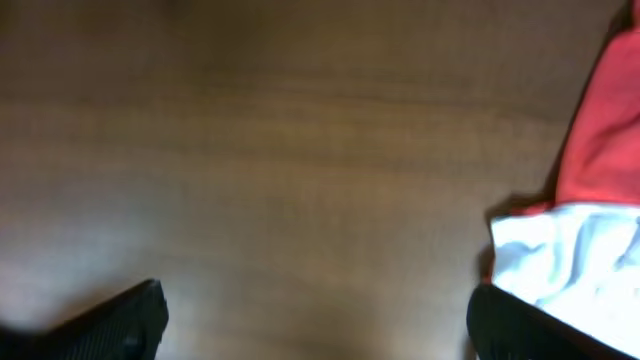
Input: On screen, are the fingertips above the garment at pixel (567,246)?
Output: no
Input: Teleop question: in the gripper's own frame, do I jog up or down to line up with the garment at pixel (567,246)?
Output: down
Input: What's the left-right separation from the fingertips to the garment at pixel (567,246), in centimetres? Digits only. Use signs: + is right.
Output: 21.3
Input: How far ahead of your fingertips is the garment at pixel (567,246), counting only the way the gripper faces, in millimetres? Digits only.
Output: 155
